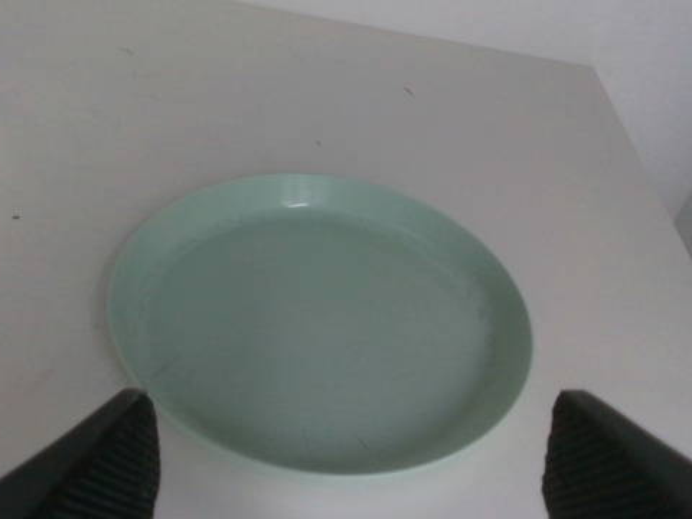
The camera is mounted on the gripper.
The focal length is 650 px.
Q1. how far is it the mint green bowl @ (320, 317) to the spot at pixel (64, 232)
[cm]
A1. 13.8cm

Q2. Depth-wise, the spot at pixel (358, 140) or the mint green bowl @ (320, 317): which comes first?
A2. the mint green bowl @ (320, 317)

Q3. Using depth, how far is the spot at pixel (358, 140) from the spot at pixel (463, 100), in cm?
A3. 11.9cm

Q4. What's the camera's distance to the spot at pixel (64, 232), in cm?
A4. 32.8cm

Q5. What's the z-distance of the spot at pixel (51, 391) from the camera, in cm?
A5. 26.0cm

